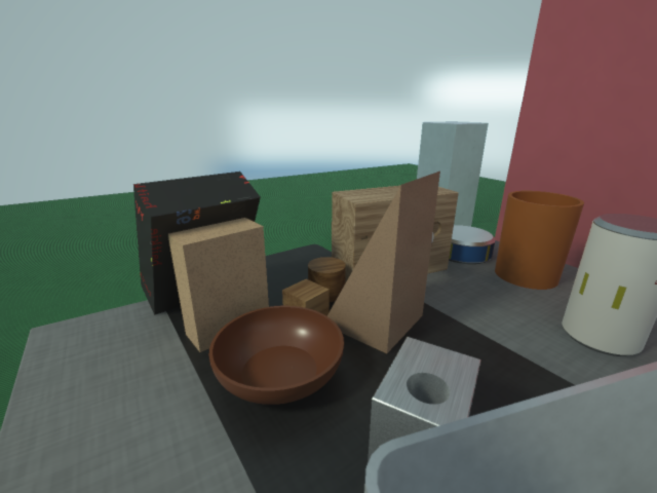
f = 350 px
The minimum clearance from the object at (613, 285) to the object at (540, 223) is 6.3cm.
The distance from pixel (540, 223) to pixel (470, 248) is 10.3cm.
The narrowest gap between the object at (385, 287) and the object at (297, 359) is 2.3cm.
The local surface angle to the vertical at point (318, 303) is 0 degrees.
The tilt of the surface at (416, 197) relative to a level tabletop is 90 degrees.
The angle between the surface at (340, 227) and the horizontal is 90 degrees.
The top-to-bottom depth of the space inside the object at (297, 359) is 3.0cm.
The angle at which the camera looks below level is 22 degrees.
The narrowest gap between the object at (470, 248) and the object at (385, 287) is 16.2cm.
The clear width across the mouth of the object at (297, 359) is 10.5cm.
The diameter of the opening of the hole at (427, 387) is 2.5cm.
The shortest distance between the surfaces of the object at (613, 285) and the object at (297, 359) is 23.3cm.
